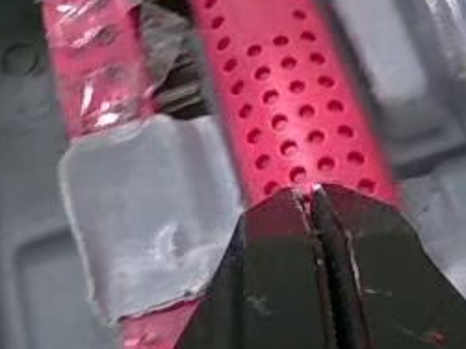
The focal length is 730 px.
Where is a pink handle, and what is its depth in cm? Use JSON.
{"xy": [264, 25], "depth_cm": 12.1}
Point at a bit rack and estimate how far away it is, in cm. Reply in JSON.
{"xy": [86, 25], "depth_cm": 13.0}
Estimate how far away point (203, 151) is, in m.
0.12
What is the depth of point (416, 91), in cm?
11.9
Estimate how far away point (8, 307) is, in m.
0.13
